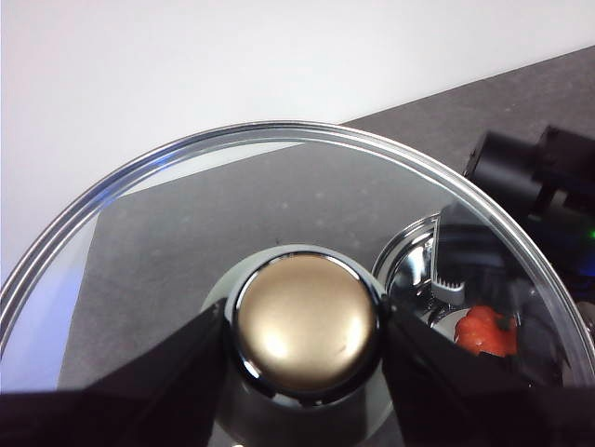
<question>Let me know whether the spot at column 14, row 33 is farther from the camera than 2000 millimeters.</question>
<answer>No.</answer>
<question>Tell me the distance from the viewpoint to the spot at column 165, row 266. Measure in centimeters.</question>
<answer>Close to 70 centimeters.</answer>
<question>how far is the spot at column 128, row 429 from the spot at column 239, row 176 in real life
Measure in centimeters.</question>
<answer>That's roughly 79 centimeters.</answer>
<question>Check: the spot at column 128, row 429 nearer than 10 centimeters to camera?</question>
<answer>Yes.</answer>
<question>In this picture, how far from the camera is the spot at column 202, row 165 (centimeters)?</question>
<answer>Depth: 89 centimeters.</answer>
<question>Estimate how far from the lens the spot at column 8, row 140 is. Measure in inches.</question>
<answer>Depth: 30 inches.</answer>
